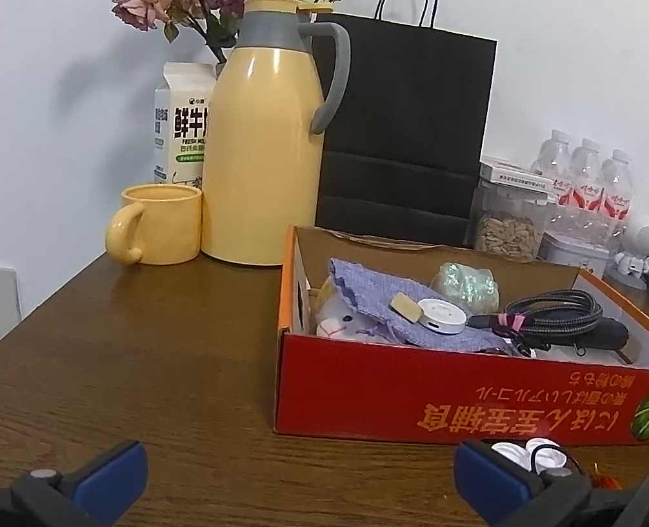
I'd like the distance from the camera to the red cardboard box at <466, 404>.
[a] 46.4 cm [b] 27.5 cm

b

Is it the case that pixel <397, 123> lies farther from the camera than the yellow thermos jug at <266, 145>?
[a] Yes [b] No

a

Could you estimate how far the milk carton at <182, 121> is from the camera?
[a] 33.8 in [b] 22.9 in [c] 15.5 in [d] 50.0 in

b

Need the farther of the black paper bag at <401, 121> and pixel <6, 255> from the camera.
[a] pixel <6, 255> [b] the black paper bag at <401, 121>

a

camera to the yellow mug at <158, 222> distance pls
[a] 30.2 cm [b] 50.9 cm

b

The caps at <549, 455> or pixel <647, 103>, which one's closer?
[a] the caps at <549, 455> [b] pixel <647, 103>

a

